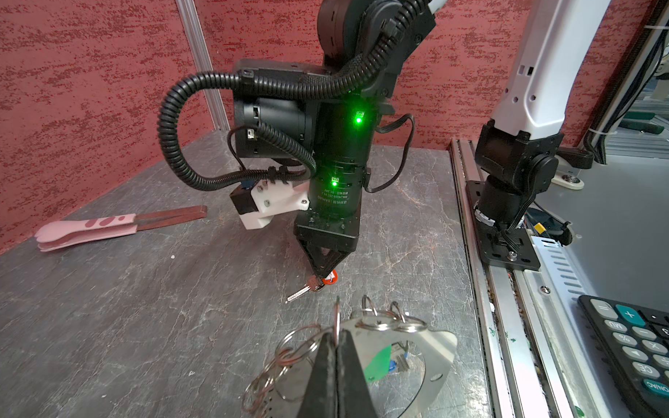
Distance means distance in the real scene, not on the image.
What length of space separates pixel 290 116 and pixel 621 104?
707 mm

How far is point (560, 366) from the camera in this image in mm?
242

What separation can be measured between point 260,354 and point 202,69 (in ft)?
2.605

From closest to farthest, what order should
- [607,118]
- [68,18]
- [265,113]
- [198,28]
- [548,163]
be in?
1. [265,113]
2. [548,163]
3. [68,18]
4. [607,118]
5. [198,28]

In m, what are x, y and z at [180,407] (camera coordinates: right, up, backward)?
(-0.144, -0.173, -0.232)

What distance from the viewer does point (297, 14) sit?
1.969 feet

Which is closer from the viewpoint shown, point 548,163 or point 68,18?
point 548,163

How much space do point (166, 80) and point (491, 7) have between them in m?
0.778

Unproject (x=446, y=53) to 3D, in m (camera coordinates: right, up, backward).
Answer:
(0.257, 0.333, -0.556)

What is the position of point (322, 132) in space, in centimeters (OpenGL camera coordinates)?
(-1.1, 6.4, -21.7)

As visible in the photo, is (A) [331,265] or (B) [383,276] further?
(B) [383,276]

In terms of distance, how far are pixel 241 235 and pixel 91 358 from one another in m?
0.209

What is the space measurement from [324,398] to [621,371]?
1.023 ft

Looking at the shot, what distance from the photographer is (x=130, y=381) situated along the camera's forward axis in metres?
0.251

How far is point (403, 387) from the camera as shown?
236 mm

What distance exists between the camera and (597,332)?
0.811ft

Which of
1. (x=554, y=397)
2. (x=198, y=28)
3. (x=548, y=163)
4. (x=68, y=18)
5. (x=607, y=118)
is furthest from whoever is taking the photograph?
(x=198, y=28)

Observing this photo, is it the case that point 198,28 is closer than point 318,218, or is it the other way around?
point 318,218

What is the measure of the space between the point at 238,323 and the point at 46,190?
47.6cm

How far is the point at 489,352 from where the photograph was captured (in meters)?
0.258

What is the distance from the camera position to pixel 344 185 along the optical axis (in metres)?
0.235

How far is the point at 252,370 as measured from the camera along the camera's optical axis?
252mm

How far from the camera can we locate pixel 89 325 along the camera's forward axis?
29.7 centimetres
